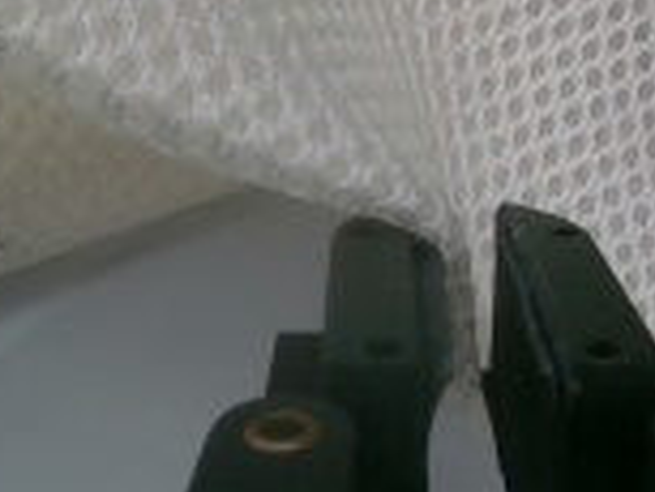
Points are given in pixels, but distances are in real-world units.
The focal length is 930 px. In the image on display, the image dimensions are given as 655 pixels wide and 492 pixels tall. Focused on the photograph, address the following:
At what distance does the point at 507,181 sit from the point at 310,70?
2.7 centimetres

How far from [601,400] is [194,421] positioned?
87 millimetres

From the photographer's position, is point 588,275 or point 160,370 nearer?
point 588,275

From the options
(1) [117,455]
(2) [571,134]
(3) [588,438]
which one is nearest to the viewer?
(3) [588,438]

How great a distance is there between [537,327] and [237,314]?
8.0 centimetres

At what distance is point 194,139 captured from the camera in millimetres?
89

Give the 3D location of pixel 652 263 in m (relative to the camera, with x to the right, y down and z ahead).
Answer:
(0.039, 0.002, 0.109)

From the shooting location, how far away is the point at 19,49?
81 mm

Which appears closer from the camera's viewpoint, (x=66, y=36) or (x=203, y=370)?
(x=66, y=36)

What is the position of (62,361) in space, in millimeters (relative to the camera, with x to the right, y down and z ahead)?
(-41, 18, 146)

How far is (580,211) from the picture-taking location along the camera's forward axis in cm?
10.8

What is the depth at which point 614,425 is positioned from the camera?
2.79 inches

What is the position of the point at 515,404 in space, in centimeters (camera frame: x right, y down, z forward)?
(1.7, 1.5, 8.5)

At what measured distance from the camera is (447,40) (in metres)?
0.110

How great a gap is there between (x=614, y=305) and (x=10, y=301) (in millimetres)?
102

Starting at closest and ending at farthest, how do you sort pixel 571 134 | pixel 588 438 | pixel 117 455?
pixel 588 438 → pixel 571 134 → pixel 117 455

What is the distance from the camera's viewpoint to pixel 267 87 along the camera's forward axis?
9.3cm

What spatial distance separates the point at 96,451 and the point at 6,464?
0.042 feet

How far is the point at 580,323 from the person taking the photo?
7.8 cm

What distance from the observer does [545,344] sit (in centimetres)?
7.9

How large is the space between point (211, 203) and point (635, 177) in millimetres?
78

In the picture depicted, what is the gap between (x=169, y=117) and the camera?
8.7 cm

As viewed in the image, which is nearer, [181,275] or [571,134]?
[571,134]
